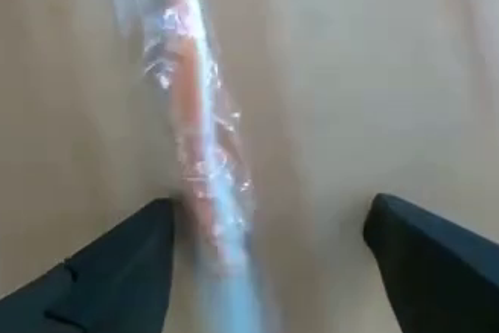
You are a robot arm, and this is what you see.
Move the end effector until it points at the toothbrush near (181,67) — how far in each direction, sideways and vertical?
Left 2.1 cm; up 3.5 cm.

